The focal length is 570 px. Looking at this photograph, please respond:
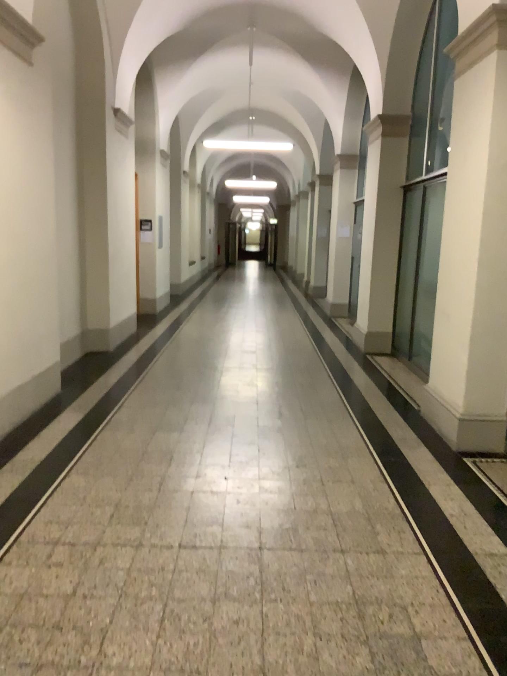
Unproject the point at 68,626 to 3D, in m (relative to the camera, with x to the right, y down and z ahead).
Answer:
(-0.71, 1.15, 2.20)

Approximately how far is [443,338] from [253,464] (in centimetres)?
183

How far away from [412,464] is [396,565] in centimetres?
128

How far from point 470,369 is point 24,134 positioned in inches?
146

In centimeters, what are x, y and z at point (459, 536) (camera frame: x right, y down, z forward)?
(109, 108, 299)

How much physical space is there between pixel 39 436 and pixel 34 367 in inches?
28.9

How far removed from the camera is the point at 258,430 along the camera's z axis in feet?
14.7

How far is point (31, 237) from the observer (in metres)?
4.48

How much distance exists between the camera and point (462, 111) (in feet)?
13.4

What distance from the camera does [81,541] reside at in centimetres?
281

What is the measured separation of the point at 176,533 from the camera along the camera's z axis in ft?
9.57

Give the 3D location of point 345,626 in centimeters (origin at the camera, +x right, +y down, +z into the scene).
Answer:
(37, 118, 226)

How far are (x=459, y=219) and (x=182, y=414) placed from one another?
2.70m

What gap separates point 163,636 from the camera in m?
2.16

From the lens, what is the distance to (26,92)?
4.32m

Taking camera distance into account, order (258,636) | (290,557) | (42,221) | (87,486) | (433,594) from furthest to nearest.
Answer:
(42,221) > (87,486) > (290,557) > (433,594) > (258,636)

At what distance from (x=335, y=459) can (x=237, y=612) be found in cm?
177

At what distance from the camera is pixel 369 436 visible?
449 cm

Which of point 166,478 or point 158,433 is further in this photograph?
point 158,433

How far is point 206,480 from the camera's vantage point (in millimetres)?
3533

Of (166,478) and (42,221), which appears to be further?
(42,221)

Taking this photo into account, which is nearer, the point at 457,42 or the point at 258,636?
the point at 258,636

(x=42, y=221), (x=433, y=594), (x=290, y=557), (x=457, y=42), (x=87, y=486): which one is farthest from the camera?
(x=42, y=221)
